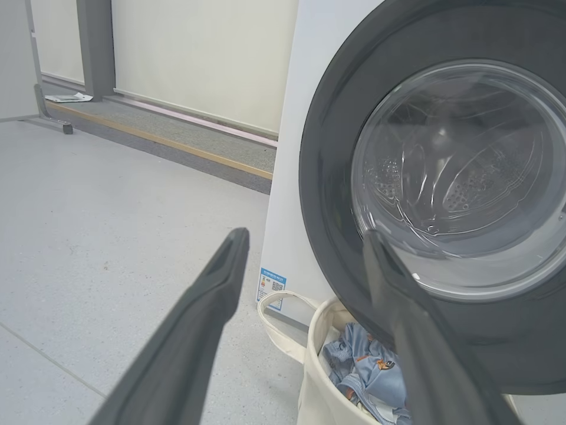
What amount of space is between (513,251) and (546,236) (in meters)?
0.05

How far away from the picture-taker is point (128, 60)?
1765mm

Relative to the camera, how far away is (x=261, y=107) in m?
1.51

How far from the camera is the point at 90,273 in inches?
33.03

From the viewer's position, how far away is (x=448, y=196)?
18.78 inches

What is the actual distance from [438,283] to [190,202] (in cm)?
97.5

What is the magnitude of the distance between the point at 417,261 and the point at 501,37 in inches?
14.92

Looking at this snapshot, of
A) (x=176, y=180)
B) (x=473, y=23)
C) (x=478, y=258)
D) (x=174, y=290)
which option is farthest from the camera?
(x=176, y=180)

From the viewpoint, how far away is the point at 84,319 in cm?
71.4

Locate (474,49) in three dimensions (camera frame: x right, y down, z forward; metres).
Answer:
(0.258, -0.221, 0.355)

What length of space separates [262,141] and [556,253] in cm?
135.1

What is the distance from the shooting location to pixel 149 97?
1806 mm

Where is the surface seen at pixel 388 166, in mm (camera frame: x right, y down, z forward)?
(190, -81, 503)

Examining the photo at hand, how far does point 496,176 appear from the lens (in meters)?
0.42

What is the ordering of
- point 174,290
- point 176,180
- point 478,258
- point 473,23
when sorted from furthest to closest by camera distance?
1. point 176,180
2. point 174,290
3. point 478,258
4. point 473,23

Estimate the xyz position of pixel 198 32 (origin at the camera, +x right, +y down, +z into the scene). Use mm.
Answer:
(-416, -897, 1459)

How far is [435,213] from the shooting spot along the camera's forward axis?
1.643 feet

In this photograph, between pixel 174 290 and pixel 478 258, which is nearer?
pixel 478 258

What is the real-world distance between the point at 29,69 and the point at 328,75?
1.76 metres

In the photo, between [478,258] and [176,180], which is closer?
[478,258]

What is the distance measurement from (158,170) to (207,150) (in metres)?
0.25

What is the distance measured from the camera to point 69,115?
5.721 ft

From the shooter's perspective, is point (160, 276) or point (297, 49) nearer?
point (297, 49)
